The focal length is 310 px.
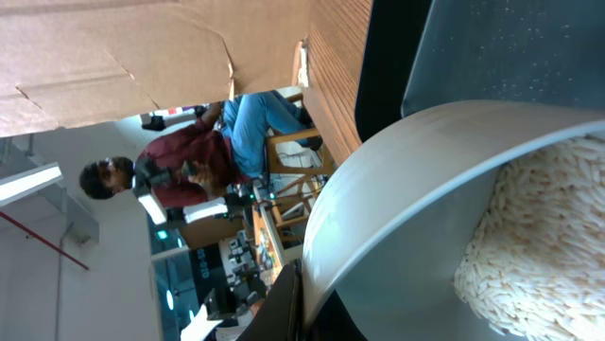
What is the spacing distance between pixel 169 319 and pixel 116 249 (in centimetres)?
110.5

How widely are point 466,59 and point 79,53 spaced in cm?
38.3

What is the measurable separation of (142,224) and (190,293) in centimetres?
111.3

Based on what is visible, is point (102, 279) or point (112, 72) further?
point (102, 279)

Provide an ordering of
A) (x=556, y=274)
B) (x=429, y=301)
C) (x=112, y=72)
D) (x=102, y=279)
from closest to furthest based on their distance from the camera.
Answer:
1. (x=556, y=274)
2. (x=429, y=301)
3. (x=112, y=72)
4. (x=102, y=279)

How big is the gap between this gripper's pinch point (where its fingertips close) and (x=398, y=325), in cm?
7.0

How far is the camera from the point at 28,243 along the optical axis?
130.82 inches

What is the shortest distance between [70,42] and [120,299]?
4.188 metres

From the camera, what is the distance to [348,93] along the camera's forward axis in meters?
0.359

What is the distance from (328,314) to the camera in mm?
64

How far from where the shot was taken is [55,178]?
133.68 inches

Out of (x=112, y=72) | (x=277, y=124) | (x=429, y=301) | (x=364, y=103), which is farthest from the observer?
(x=277, y=124)

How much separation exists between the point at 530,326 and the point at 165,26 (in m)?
0.405

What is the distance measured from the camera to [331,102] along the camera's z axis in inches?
16.12

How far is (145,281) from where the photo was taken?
12.522 feet

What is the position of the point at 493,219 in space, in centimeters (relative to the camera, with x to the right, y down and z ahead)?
(8.2, 2.1, 13.2)

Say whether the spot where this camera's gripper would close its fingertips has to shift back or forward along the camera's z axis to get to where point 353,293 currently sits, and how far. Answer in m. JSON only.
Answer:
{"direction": "forward", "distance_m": 0.036}

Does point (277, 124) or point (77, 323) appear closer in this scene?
point (277, 124)

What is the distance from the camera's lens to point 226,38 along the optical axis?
1.262ft

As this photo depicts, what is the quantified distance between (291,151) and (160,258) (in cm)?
255.1

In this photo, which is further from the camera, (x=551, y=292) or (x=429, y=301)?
(x=429, y=301)

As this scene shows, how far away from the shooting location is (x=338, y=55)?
0.355 metres

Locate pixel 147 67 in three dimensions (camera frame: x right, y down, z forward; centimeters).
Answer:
(-19.2, -12.7, 37.5)

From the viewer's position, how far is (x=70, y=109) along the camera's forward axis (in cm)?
37.8

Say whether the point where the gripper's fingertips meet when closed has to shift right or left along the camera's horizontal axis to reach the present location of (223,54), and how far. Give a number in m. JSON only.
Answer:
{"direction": "left", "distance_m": 0.104}

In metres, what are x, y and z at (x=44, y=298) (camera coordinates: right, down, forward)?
(-2.736, 1.344, 3.213)

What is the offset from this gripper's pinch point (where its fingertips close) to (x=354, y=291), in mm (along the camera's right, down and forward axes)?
(23, 18, 36)
